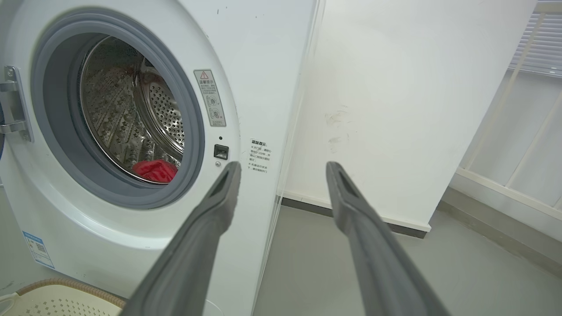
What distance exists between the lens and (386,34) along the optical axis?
0.748 m

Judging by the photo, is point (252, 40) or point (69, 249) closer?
point (252, 40)

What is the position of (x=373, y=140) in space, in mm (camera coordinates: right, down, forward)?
(381, -63, 882)

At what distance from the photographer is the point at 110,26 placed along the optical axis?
297mm

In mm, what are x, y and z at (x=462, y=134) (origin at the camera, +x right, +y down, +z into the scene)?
(699, -81, 814)

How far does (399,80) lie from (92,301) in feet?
3.520

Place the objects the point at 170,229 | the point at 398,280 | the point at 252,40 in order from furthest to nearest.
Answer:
1. the point at 170,229
2. the point at 252,40
3. the point at 398,280

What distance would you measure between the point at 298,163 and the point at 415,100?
1.694 ft

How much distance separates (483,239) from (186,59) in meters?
1.487

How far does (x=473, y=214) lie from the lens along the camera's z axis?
1.144m

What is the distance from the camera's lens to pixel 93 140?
487mm

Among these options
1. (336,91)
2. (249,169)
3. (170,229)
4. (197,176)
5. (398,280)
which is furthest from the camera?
(336,91)

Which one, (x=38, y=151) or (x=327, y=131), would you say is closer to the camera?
(x=38, y=151)

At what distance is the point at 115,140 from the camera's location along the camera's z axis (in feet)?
2.154

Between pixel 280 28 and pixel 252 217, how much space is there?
0.277m

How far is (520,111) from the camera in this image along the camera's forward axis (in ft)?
3.558

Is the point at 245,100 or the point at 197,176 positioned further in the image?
the point at 197,176

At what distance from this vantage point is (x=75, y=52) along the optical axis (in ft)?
1.231

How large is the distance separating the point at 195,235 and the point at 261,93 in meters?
0.237

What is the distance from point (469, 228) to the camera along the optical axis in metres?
1.119

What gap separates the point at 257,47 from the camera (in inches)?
10.36

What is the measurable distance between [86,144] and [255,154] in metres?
0.424

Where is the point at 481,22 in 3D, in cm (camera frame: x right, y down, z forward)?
(67.1, -44.4, 68.3)
